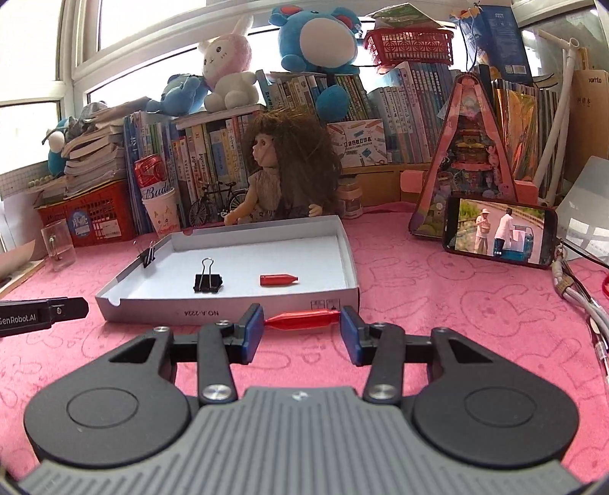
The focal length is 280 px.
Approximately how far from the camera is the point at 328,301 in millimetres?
251

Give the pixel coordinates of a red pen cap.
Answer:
[302, 319]

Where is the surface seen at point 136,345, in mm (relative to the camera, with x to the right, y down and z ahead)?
(-51, 32, 74)

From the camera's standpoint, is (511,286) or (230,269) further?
(230,269)

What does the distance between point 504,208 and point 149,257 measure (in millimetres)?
517

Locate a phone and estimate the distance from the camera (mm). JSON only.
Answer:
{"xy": [500, 234], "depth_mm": 310}

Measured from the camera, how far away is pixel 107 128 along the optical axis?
0.520m

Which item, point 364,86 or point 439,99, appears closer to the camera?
point 439,99

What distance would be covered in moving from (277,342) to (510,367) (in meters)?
0.210

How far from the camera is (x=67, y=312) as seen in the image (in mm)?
148

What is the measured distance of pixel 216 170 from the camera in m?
0.627

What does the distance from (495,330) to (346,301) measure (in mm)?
144

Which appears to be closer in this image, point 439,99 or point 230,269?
point 230,269

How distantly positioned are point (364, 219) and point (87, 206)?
690 millimetres

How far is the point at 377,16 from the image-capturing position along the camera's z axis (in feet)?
1.347

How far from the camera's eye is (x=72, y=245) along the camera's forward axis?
0.507m

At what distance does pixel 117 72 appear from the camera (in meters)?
0.673

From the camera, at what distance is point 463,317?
232 mm

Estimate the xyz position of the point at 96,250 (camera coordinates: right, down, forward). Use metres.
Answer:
(-0.504, 0.020, 0.569)
